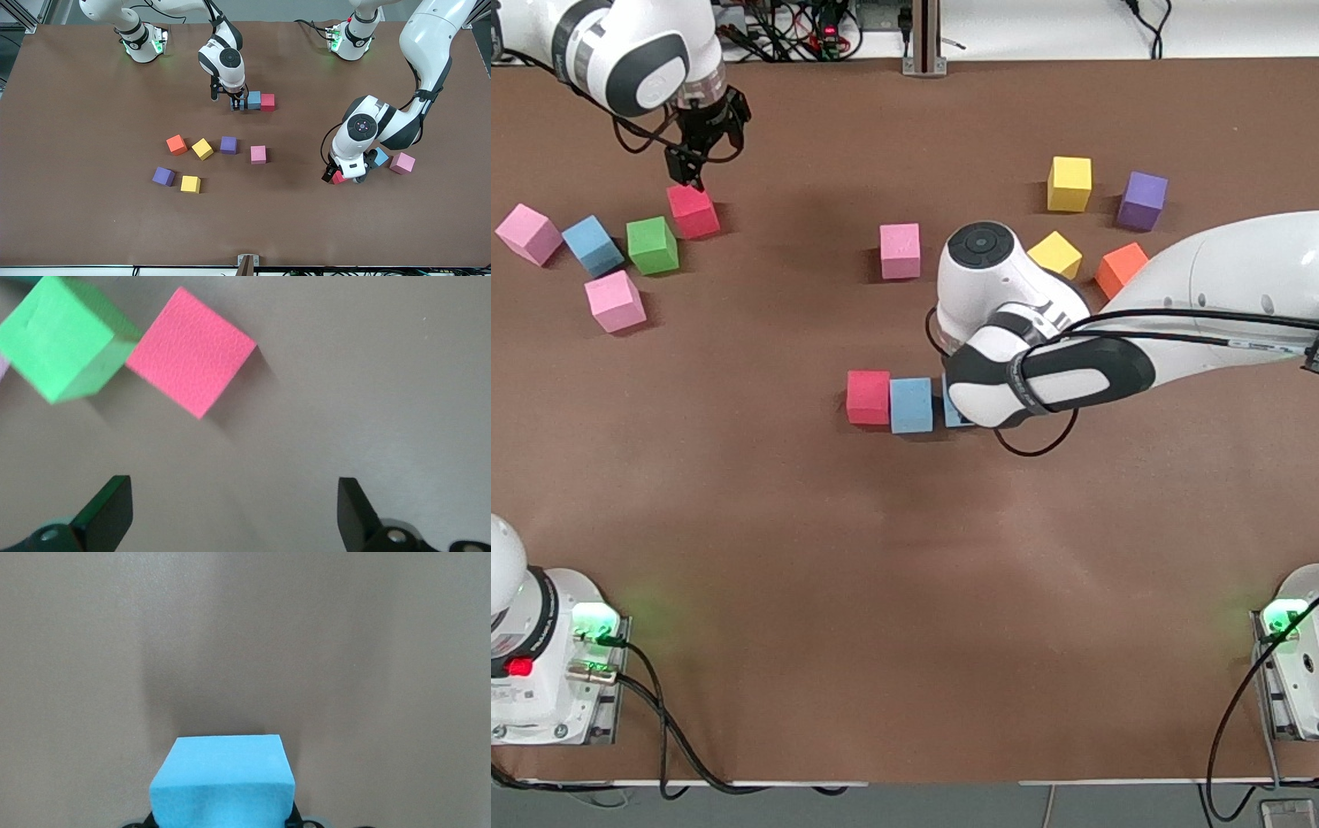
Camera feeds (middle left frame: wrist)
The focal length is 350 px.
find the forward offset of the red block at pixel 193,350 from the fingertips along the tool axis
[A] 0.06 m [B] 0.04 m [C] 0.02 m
A
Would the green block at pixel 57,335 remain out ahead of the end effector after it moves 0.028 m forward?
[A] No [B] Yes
B
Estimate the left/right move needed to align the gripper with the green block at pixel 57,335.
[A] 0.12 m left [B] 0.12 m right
A
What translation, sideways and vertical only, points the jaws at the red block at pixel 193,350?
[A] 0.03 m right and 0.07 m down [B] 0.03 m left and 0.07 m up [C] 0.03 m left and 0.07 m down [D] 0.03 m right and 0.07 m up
B
